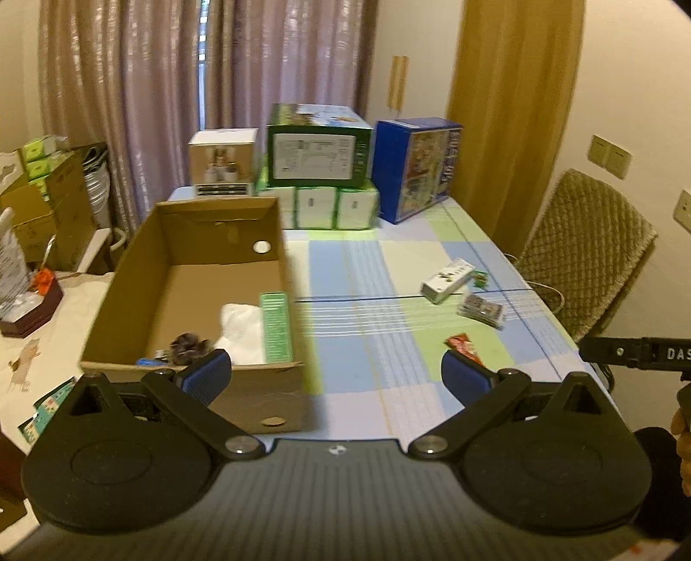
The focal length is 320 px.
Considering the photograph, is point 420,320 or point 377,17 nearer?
point 420,320

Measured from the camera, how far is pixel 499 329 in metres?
0.49

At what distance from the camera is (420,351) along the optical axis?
1.475 ft

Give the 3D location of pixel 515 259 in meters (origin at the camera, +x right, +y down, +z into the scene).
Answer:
(0.713, -0.059, 1.158)

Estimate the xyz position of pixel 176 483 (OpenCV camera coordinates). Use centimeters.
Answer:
(-2.9, 3.8, 4.4)

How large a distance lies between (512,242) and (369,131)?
34.03 inches

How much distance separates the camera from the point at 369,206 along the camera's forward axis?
0.67 meters

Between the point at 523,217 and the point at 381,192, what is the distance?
712mm

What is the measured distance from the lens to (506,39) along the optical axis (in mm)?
656

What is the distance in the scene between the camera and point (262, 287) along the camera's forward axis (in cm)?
52.8

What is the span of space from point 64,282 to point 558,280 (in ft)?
5.60

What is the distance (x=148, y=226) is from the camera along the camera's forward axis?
1.428 feet

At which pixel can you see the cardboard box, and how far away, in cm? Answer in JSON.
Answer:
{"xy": [130, 281], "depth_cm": 36.2}

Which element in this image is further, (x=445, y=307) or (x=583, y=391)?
(x=445, y=307)

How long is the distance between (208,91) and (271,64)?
325 millimetres

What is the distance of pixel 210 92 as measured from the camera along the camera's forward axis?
4.197 ft

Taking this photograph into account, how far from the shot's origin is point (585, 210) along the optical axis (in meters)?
0.79

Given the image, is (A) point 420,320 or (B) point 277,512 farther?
(A) point 420,320
